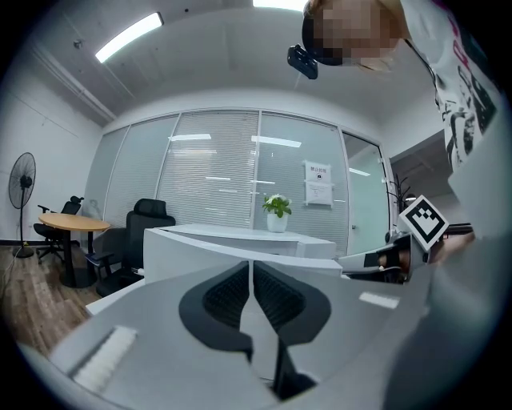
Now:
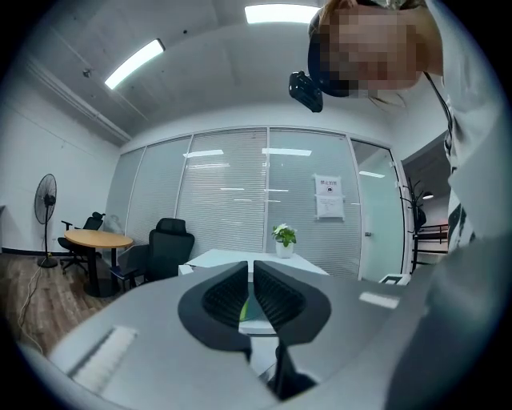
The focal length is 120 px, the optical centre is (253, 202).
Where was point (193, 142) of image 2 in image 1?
[180, 121]
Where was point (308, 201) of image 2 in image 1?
[297, 187]
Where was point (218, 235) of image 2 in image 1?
[200, 218]
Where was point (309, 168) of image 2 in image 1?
[299, 158]
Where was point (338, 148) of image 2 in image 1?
[329, 139]
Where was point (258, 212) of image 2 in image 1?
[244, 195]
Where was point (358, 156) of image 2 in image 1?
[349, 149]
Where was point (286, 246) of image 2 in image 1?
[279, 217]
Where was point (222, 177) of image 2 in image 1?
[209, 157]
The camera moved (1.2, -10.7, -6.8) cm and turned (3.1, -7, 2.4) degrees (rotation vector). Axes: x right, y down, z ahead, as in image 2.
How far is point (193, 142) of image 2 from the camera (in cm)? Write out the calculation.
Match in image 1: (180, 121)
Lens distortion: too large to triangulate
Estimated depth ≈ 152.0 cm
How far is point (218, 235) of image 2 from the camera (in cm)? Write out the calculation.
Match in image 1: (200, 218)
Lens distortion: small
Corrected for the turn = (200, 218) rotated by (-3.1, 7, -2.4) degrees = (217, 226)
Disparity in y = 226 - 235 = -9 px, too small to triangulate
Estimated depth ≈ 123.2 cm
